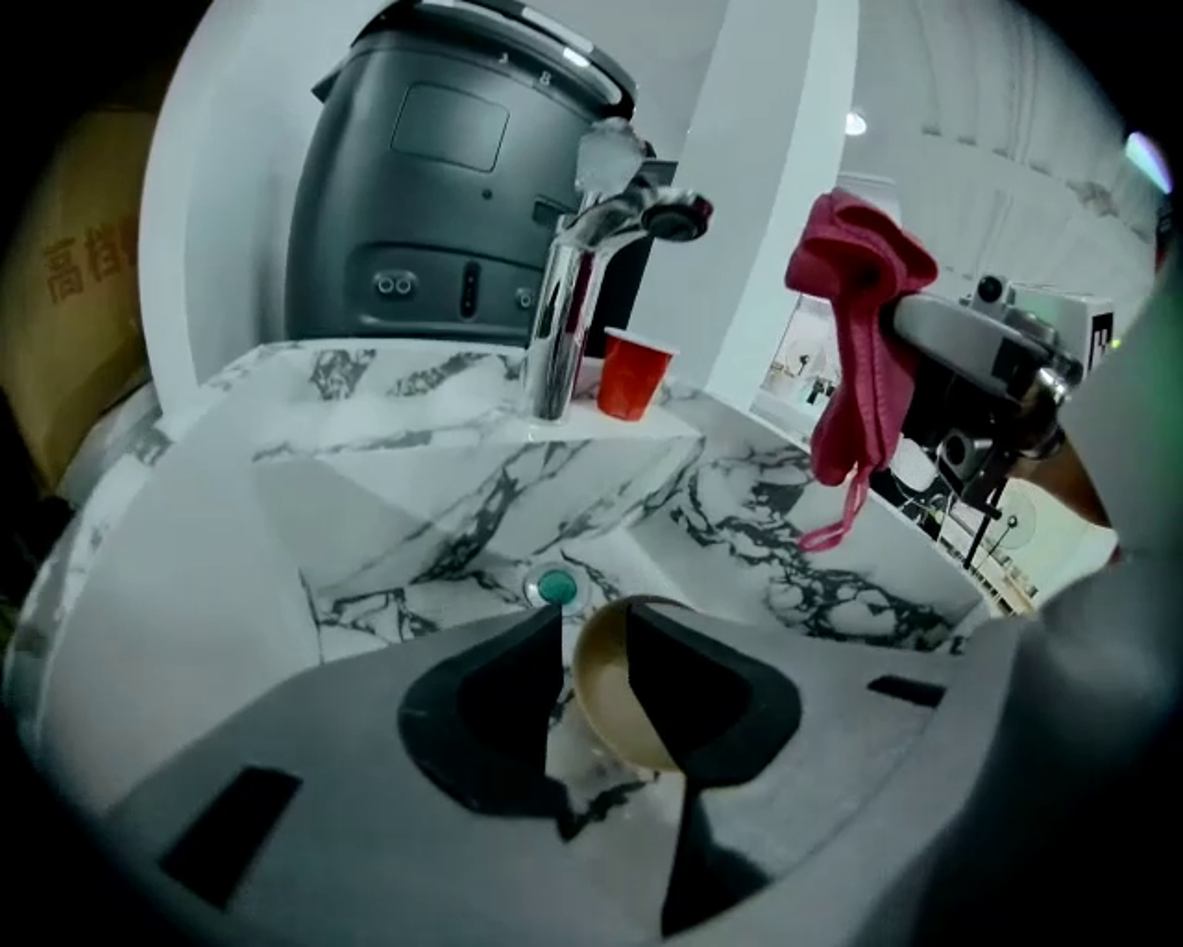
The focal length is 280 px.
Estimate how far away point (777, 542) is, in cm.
26.1
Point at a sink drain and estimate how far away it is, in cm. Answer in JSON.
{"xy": [553, 590], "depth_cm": 23.8}
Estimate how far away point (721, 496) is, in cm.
31.4
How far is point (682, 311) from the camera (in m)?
0.451
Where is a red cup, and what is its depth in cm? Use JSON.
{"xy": [633, 381], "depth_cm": 24.5}
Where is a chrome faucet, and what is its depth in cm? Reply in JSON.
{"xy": [583, 278], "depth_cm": 16.6}
